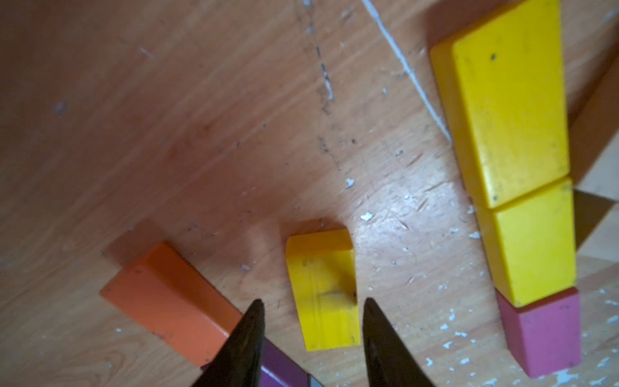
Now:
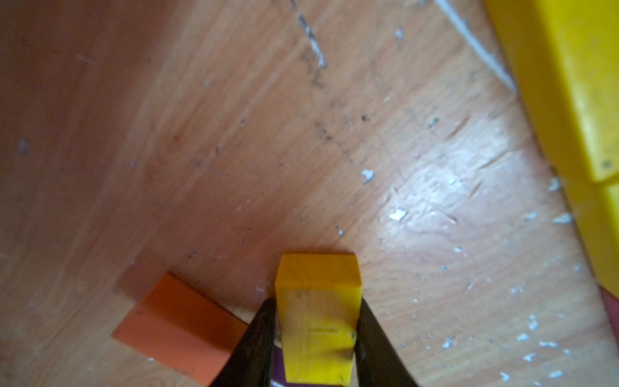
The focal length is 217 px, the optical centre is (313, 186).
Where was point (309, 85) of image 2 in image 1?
[319, 111]
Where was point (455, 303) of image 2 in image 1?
[399, 294]
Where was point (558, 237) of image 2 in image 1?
[471, 248]
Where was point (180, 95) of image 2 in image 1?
[219, 96]
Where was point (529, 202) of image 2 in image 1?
[455, 220]
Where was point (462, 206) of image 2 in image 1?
[411, 217]
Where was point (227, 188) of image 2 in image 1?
[239, 175]
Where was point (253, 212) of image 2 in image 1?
[256, 198]
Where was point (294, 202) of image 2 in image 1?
[290, 194]
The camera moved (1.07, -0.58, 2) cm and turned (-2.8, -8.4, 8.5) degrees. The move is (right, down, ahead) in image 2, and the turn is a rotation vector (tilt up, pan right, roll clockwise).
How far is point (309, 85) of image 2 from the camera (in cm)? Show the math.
Match in image 1: (319, 111)
Lens distortion: small, but non-square pixels can throw off triangulation
Depth by eye ≈ 5.8 cm
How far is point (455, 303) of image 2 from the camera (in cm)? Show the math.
Match in image 1: (399, 294)
Lens distortion: small, but non-square pixels can throw off triangulation
Depth by eye ≈ 9.0 cm
